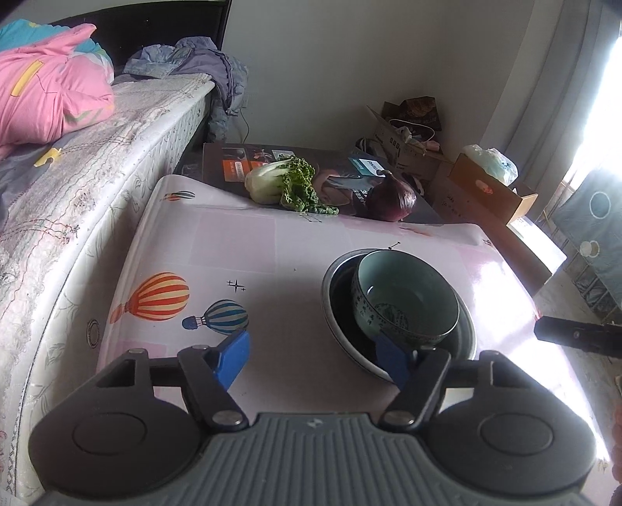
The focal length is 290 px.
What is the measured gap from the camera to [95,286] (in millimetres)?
331

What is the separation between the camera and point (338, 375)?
0.246 meters

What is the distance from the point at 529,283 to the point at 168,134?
121.2 cm

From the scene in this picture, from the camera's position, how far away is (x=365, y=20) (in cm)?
115.7

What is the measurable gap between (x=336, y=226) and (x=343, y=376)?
22.9 cm

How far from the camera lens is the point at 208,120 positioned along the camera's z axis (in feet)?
4.387

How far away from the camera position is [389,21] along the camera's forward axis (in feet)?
3.803

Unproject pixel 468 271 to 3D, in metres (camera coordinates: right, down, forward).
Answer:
(0.250, 0.013, 0.418)

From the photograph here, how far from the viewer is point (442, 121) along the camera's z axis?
1.407 metres

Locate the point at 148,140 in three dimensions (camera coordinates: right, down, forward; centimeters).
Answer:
(-32.1, -24.0, 46.2)

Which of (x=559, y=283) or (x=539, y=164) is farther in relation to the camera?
(x=559, y=283)

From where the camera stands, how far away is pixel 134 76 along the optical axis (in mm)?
782

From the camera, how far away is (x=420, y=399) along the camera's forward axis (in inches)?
2.56

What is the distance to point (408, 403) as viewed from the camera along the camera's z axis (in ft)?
0.210

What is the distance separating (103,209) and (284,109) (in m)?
1.451

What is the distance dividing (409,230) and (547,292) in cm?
165.0

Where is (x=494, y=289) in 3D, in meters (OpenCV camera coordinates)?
(0.297, 0.041, 0.405)

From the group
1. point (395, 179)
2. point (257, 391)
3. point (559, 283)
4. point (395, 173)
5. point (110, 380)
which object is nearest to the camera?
point (110, 380)

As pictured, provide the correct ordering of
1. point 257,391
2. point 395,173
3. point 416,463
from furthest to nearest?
point 395,173 → point 257,391 → point 416,463

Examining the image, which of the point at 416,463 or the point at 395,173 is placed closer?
the point at 416,463

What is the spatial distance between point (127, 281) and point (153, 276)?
3.6cm

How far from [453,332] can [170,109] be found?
0.735 meters

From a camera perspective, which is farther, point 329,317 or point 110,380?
point 329,317
